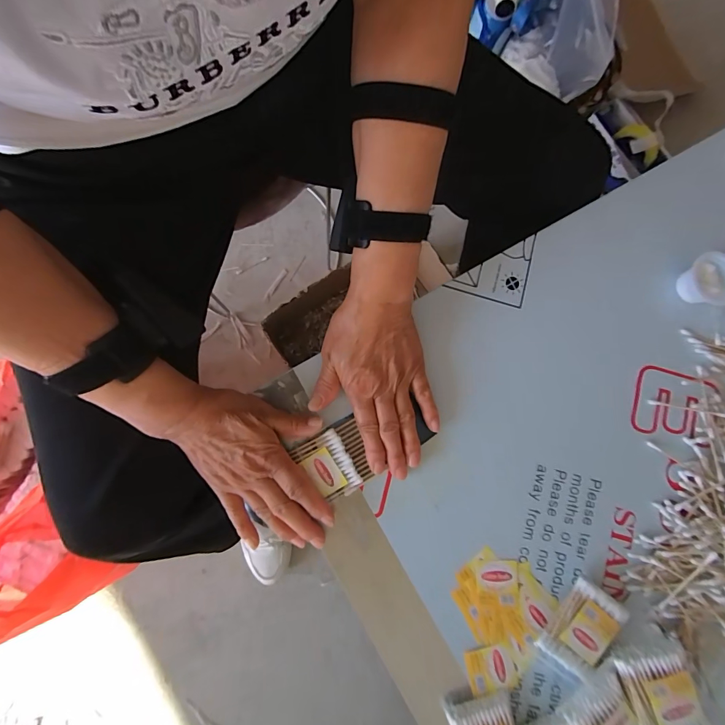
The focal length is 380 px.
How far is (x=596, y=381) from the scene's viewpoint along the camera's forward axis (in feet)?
1.251

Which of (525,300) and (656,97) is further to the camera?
(656,97)

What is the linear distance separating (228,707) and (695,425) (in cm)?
91.8

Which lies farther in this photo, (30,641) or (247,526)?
(30,641)

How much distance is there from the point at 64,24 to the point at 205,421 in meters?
0.242

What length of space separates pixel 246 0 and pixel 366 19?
12.6 centimetres

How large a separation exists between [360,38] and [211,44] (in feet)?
0.434

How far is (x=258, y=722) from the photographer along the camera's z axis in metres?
0.731

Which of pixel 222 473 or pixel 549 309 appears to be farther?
pixel 549 309

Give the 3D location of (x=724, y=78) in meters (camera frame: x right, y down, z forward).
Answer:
(1.039, -0.813, 1.084)

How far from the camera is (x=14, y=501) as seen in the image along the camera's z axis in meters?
0.532

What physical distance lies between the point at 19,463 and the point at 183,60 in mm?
626

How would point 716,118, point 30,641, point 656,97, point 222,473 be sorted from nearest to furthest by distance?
point 222,473 → point 30,641 → point 656,97 → point 716,118

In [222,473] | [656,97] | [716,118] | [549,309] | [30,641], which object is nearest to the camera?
[222,473]

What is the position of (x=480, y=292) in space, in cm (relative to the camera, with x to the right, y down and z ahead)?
(12.0, -7.1, 38.5)

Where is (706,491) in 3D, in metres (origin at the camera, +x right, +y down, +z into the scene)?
(0.328, 0.123, 0.361)

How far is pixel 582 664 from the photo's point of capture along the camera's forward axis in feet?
1.096

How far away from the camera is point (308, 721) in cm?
73.2

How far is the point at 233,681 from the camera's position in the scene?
738 millimetres

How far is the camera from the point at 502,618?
350 mm

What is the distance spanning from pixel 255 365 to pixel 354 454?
504 mm

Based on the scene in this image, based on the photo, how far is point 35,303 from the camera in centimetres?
23.1

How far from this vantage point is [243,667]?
74.3 centimetres
